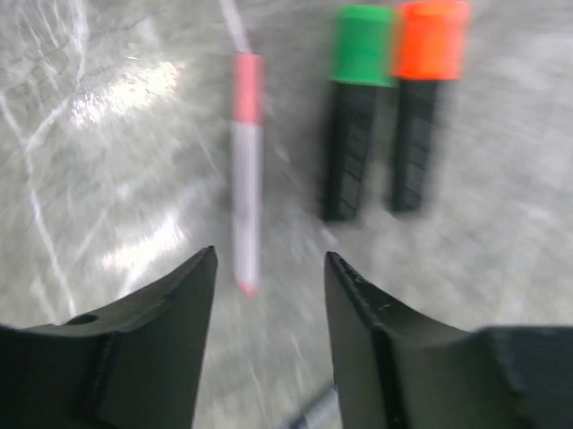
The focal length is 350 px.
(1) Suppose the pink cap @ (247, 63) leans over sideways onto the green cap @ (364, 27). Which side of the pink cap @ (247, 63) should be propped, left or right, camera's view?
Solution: right
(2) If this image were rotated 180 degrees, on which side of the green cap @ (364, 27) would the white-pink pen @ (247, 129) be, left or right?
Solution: right
